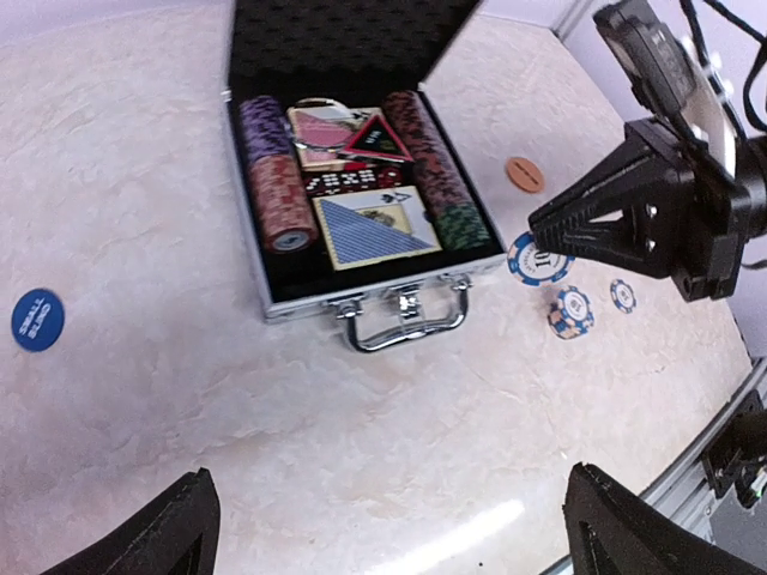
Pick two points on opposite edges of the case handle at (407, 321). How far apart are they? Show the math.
Physical size ≈ 4.1 cm
Opposite edges: (400, 287), (411, 340)
Size in the image = √((411 - 400)² + (340 - 287)²) = 54 px
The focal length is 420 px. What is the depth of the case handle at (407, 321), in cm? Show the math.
Depth = focal length · physical size / size in the image = 420 · 4.1 / 54 = 31.9 cm
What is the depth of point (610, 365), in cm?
37.6
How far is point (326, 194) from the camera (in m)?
0.335
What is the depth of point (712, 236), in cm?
15.4
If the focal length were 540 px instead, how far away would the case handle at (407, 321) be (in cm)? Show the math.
Depth = focal length · physical size / size in the image = 540 · 4.1 / 54 = 41.0 cm
